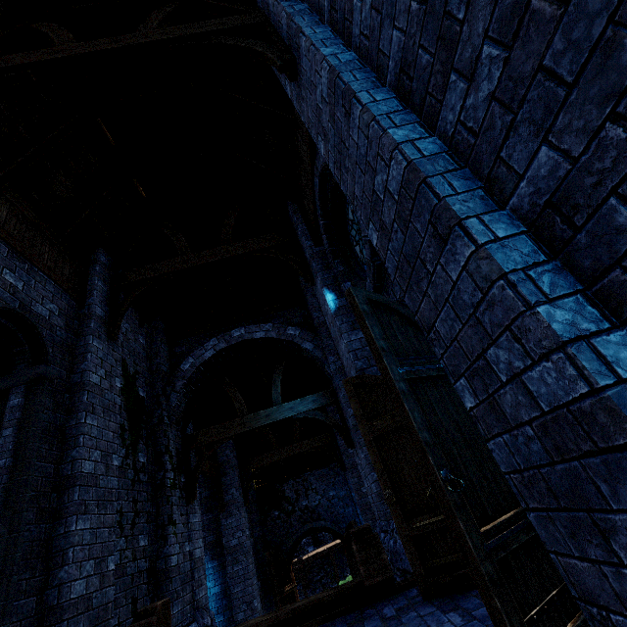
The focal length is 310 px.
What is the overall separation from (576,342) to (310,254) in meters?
5.75

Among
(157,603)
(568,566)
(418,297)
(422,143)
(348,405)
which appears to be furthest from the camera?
(348,405)

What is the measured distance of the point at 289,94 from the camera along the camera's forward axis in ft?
14.1

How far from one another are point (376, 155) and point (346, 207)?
10.1 feet

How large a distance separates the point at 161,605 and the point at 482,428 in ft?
16.3

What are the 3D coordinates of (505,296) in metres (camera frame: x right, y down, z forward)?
(0.86, -0.08, 1.40)

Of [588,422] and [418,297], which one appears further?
[418,297]

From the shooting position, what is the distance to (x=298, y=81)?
3.70 metres

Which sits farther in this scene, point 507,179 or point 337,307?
point 337,307

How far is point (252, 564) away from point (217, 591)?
4.45 ft

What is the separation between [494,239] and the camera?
4.97ft

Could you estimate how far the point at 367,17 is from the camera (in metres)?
2.39

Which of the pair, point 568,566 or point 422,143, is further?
point 422,143

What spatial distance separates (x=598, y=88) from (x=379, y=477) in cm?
419

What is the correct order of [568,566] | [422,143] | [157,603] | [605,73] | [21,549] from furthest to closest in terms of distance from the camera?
[157,603], [21,549], [422,143], [568,566], [605,73]

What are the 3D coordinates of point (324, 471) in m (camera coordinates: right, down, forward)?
(0.56, 7.93, 15.72)

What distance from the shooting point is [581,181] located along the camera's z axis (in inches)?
48.5

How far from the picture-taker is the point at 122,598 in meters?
5.18

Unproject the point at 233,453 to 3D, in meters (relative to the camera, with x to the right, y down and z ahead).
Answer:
(-3.44, 6.02, 13.51)

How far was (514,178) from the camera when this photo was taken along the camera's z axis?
5.00 ft

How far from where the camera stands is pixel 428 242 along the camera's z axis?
1898 millimetres

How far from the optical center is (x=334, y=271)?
5.96 m

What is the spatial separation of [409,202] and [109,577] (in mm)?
6415
